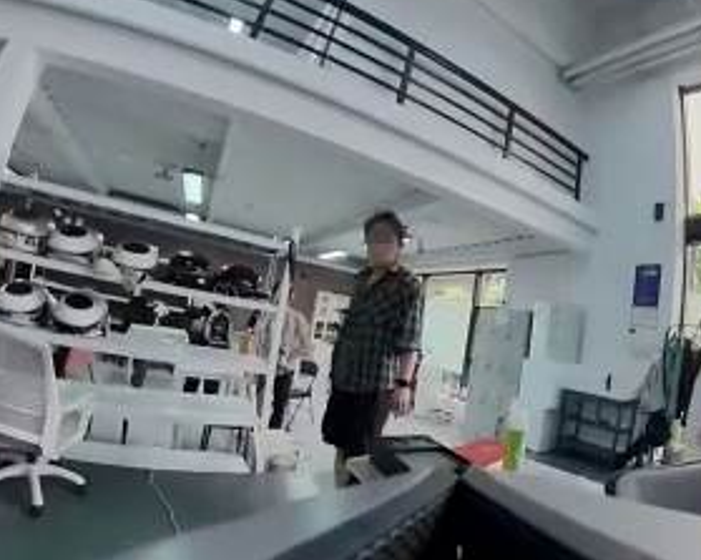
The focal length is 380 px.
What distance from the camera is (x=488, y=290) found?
5.721 meters

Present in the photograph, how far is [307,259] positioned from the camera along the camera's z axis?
652.9cm

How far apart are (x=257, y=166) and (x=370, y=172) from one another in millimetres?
1322

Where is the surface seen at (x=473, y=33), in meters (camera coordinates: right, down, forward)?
(1.255, -2.816, 3.654)

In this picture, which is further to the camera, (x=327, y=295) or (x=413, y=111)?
(x=327, y=295)

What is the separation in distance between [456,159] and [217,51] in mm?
2007

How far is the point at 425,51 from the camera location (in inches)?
124.92

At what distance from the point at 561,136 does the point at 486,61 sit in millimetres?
1303

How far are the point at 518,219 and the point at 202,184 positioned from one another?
11.565 ft

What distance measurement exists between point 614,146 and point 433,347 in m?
4.389

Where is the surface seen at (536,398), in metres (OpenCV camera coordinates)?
(1.984, 1.328, 3.676)

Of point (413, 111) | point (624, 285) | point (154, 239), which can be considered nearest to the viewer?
point (413, 111)

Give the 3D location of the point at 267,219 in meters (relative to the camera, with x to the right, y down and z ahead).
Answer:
(-1.383, -0.987, 6.355)

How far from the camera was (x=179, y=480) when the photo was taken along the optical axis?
2.222 m

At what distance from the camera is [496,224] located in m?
4.502

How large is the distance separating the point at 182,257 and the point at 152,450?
1.499 metres

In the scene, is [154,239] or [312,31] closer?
[312,31]

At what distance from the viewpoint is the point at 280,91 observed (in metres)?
2.553

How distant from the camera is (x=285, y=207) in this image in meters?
5.527

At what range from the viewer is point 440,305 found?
666.0 cm

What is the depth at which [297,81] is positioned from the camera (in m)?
2.514

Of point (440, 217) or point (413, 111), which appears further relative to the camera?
point (440, 217)

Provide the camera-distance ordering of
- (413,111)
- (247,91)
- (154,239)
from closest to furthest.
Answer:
(247,91) < (413,111) < (154,239)
